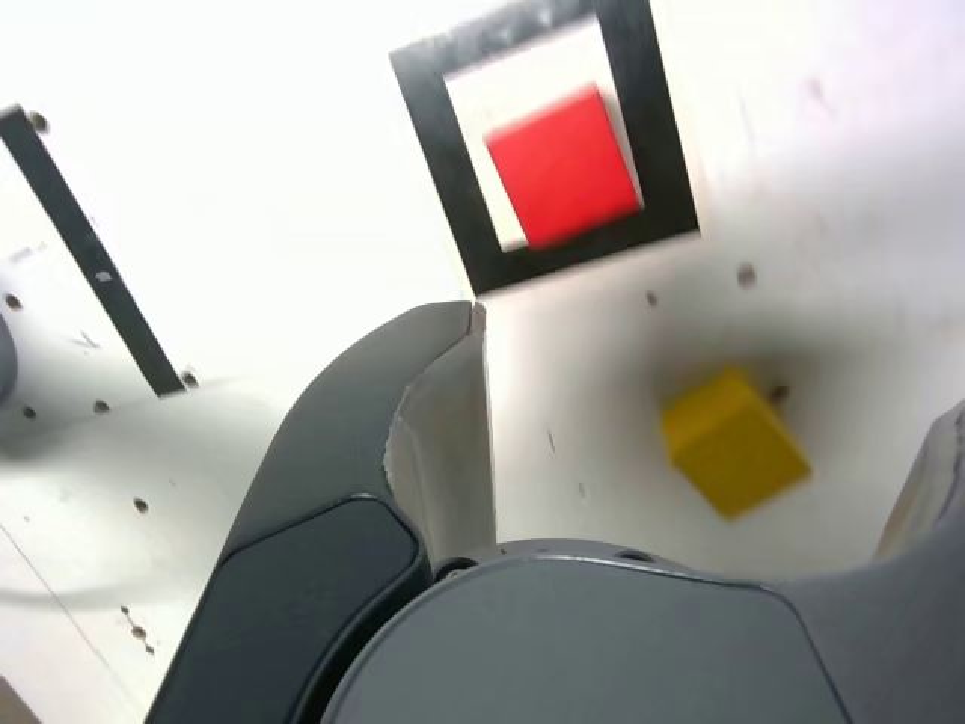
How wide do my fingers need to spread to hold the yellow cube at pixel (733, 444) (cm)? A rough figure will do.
My estimate is 4 cm.

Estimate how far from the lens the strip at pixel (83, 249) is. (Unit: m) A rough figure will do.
Somewhere near 0.29 m.

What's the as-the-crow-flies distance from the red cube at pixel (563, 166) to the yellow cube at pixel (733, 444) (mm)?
They're about 127 mm apart.

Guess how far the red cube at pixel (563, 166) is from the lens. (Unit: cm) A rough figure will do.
20 cm from the camera.

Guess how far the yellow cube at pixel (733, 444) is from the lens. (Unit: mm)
Roughly 232 mm.

